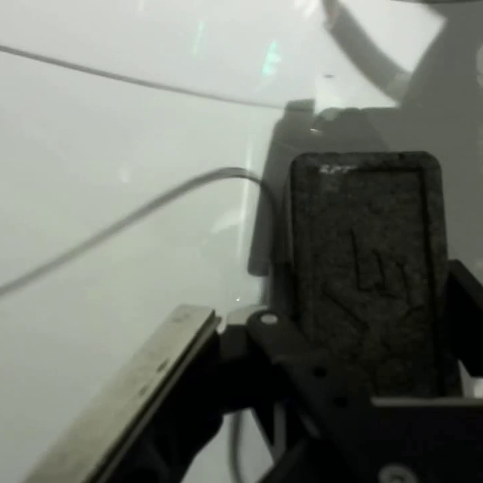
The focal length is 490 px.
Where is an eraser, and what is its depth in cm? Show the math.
Location: (367, 235)
Endpoints: (291, 281), (447, 268)
Size in pixels = √((447 − 291)² + (281 − 268)²) = 157 px
Real size ≈ 4.9 cm
Distance from the camera = focal length × real size ÷ size in pixels = 490 × 4.9 ÷ 157 = 15.3 cm
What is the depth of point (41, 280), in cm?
18.5
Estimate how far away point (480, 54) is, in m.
0.200
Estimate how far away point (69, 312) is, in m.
0.187
